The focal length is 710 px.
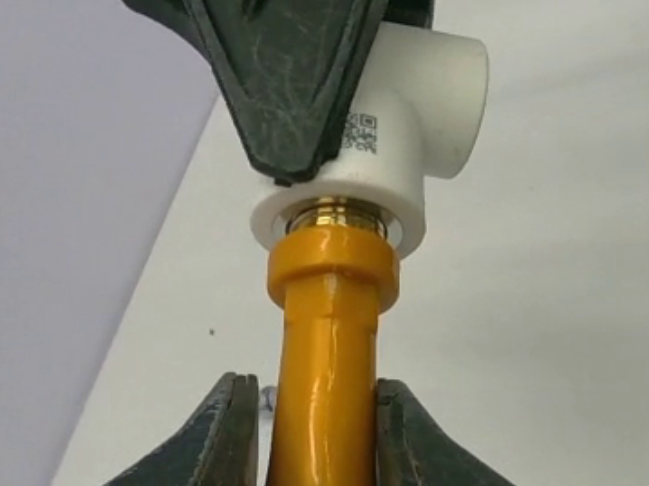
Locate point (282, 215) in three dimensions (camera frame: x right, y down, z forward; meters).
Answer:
(-0.008, -0.005, 0.146)

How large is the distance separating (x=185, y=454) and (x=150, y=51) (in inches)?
31.91

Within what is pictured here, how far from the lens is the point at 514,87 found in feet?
1.781

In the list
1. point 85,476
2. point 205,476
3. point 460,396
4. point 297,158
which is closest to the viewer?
point 205,476

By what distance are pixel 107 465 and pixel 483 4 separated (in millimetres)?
530

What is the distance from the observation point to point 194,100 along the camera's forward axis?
887mm

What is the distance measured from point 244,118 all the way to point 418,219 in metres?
0.042

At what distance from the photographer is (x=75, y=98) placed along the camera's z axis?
0.774 metres

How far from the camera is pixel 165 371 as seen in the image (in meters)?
0.659

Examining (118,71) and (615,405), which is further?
(118,71)

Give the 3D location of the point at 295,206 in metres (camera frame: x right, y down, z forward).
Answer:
(-0.006, -0.007, 0.144)

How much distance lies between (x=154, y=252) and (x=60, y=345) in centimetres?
14.1

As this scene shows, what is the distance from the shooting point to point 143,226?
32.43 inches

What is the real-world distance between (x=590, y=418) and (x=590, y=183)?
155 mm

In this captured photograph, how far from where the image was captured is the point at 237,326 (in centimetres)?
62.0

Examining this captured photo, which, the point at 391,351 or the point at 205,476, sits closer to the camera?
the point at 205,476

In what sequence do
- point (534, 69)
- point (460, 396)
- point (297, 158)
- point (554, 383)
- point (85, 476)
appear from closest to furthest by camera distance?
point (297, 158)
point (554, 383)
point (460, 396)
point (534, 69)
point (85, 476)

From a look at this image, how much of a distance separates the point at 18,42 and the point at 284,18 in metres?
0.687

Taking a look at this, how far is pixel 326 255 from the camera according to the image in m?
0.136

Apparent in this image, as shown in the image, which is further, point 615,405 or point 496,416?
point 496,416

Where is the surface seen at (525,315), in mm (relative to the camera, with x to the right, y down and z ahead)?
(124, 45, 436)

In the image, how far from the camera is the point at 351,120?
0.481ft

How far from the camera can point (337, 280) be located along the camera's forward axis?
0.448 feet
